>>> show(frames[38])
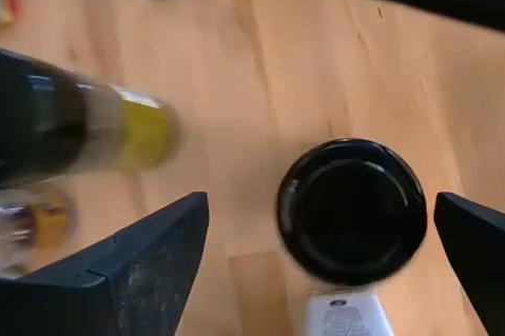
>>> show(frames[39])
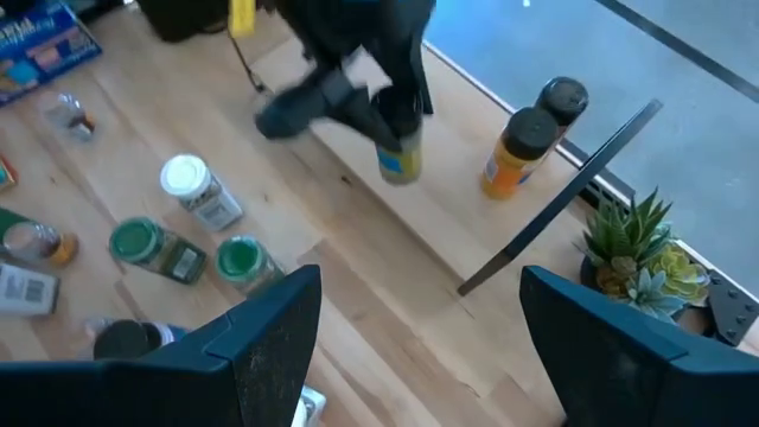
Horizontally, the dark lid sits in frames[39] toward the left.
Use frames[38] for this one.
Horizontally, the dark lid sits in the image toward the right.
